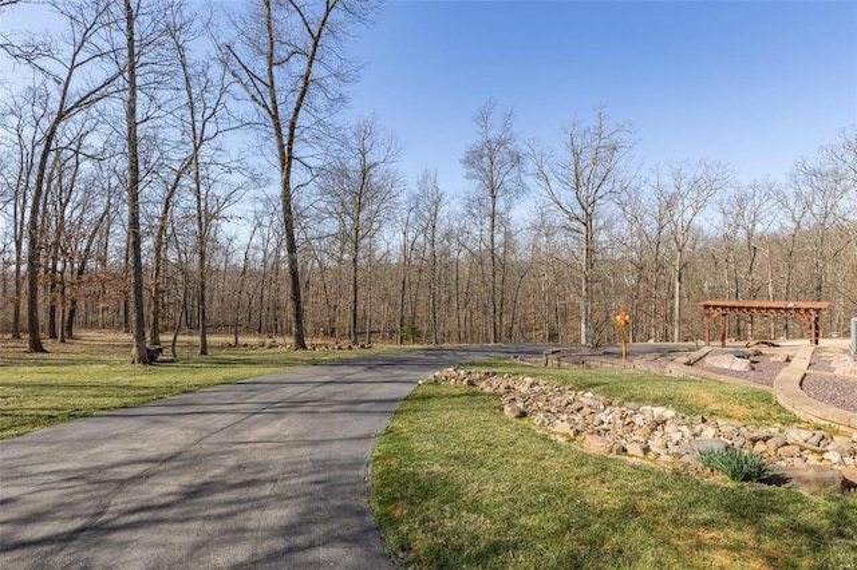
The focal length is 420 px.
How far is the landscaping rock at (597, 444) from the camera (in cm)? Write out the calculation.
Endpoints: (582, 442), (613, 447)
True span: about 36.6 cm
Span in pixels = sqrt((613 - 582)^2 + (447 - 442)^2) = 31 px
Distance from the camera = focal length * true span / span in pixels = 420 * 36.6 / 31 = 495.9 cm
